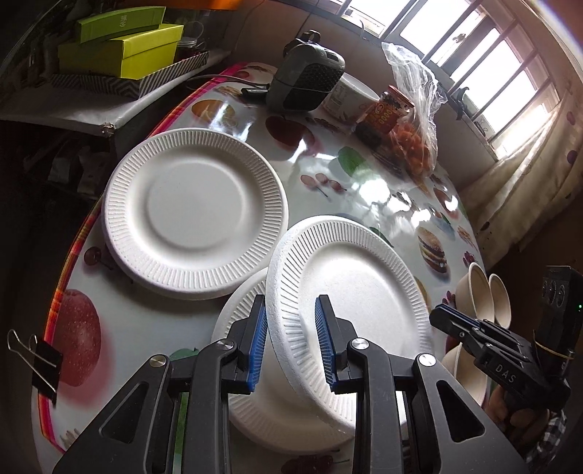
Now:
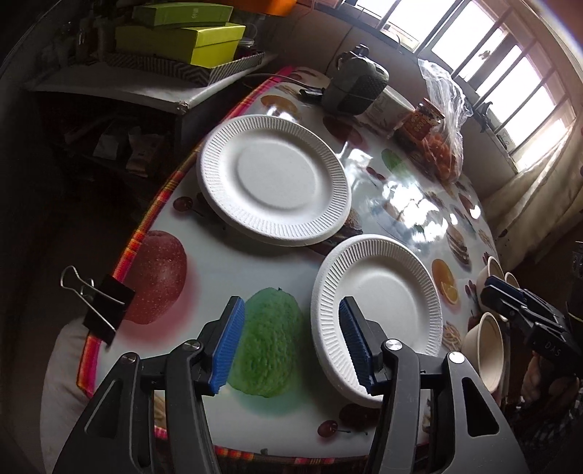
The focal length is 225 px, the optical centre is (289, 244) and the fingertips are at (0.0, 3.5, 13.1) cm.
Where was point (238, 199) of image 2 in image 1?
[145, 246]
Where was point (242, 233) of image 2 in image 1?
[148, 289]
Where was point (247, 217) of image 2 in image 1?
[153, 268]
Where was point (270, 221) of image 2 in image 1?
[181, 269]
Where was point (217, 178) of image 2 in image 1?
[122, 223]
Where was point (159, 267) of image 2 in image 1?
[77, 329]
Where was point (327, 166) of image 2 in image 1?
[259, 182]
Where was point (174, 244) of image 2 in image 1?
[87, 304]
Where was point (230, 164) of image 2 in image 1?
[138, 200]
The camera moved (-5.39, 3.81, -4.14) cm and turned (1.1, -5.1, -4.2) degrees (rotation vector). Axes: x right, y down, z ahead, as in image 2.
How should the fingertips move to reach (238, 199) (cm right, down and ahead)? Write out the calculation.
In image 1: (145, 246)
Lens distortion: too large to triangulate
Depth ≈ 20.7 cm
Right of the camera ≈ -4.9 cm
Down from the camera ≈ -4.3 cm
From the fingertips = (right, down, depth) − fingertips = (-4.9, -4.3, 20.7) − (0.0, 3.5, 13.1) = (-4.9, -7.8, 7.6) cm
Between the fingers? no
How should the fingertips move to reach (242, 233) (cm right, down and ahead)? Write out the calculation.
In image 1: (148, 289)
Lens distortion: too large to triangulate
Depth ≈ 19.1 cm
Right of the camera = (x − centre x) × depth ÷ focal length = (242 − 289) × 19.1 ÷ 225 = -4.0 cm
Down from the camera = (y − centre y) × depth ÷ focal length = (233 − 244) × 19.1 ÷ 225 = -0.9 cm
From the fingertips = (right, down, depth) − fingertips = (-4.0, -0.9, 19.1) − (0.0, 3.5, 13.1) = (-4.0, -4.4, 6.0) cm
Between the fingers? no
